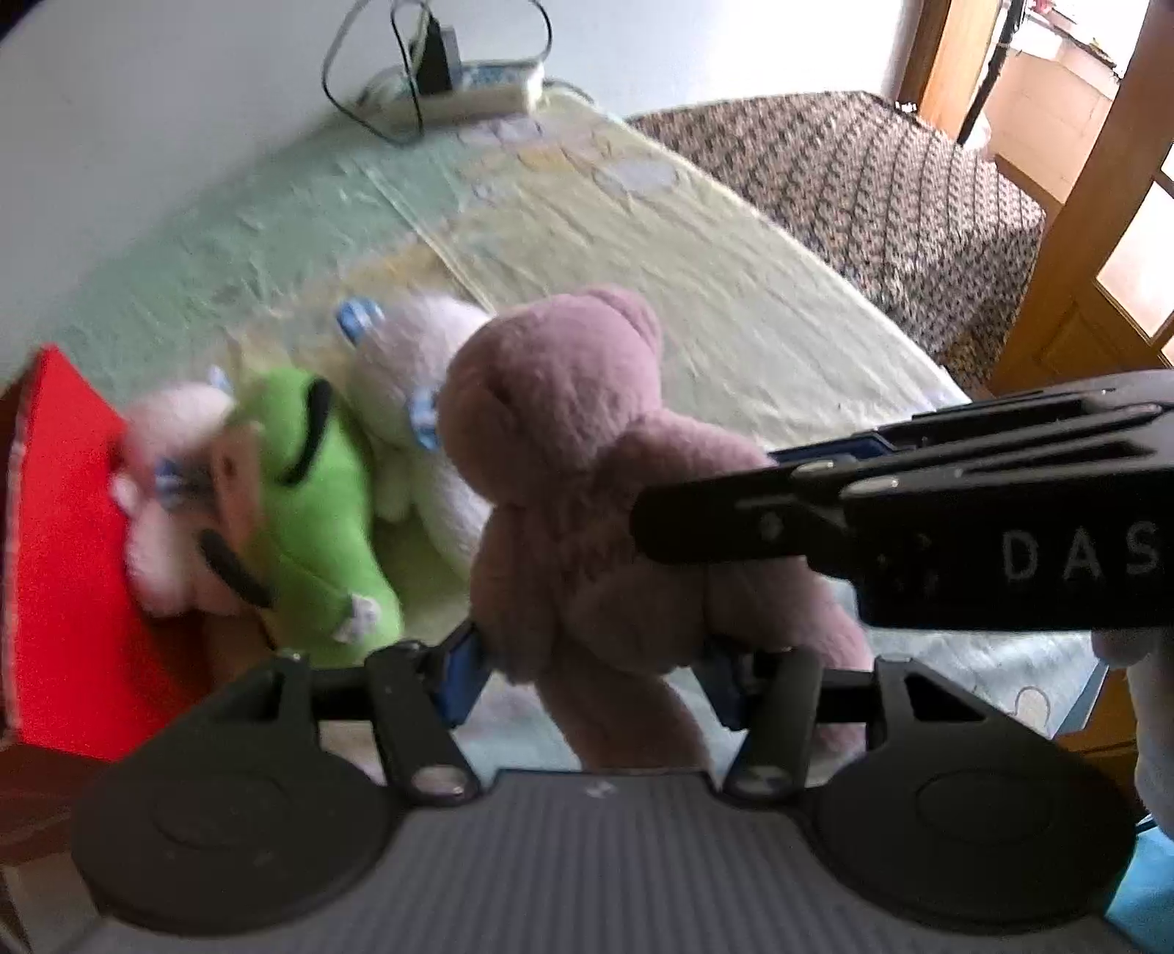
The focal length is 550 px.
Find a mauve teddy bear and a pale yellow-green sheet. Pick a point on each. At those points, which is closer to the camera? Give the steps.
Mauve teddy bear: at (579, 470), depth ≈ 11.6 cm
Pale yellow-green sheet: at (660, 249), depth ≈ 32.6 cm
Compare the depths: 11.6 < 32.6
Closer: mauve teddy bear
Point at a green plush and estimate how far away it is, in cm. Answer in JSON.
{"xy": [316, 514], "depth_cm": 17.6}
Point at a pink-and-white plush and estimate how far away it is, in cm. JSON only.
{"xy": [175, 500], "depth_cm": 18.5}
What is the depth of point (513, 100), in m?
0.417
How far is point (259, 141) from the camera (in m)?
0.405
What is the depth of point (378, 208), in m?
0.361
